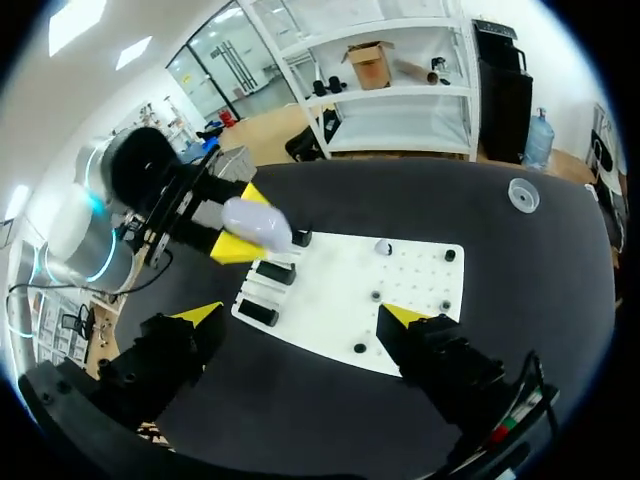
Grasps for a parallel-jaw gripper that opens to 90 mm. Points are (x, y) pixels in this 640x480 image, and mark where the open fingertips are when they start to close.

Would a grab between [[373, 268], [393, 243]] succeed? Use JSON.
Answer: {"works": true}

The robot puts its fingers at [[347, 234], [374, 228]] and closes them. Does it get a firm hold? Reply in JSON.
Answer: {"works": false, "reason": "misses"}

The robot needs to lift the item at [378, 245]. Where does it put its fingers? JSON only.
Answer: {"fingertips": [[368, 259], [398, 252]]}

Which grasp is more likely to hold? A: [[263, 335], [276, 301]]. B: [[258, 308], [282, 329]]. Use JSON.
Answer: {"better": "A", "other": "finger_hits_object"}

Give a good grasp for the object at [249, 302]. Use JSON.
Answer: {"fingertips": [[257, 329], [269, 301]]}

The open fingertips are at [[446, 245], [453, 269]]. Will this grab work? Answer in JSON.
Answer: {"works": true}

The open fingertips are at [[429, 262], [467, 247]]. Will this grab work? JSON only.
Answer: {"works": true}

